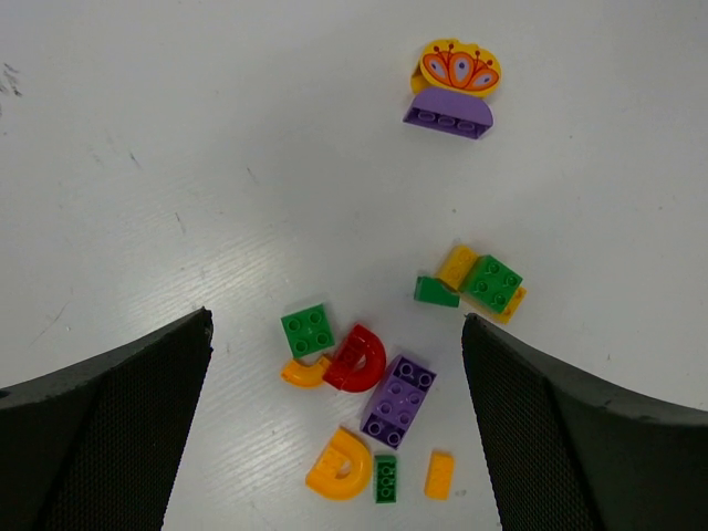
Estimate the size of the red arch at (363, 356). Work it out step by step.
Physical size ≈ 4.7 cm
Edges: (343, 390), (376, 337)
Size in the image = √((376 − 343)² + (390 − 337)²) = 62 px
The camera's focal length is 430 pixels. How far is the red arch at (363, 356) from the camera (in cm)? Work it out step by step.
Depth = focal length × physical size ÷ size in the image = 430 × 4.7 ÷ 62 = 32.6 cm
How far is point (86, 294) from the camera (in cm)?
31.6
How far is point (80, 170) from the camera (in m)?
0.32
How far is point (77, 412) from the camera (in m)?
0.08
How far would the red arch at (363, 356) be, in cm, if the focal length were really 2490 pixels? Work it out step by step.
Depth = focal length × physical size ÷ size in the image = 2490 × 4.7 ÷ 62 = 188.8 cm
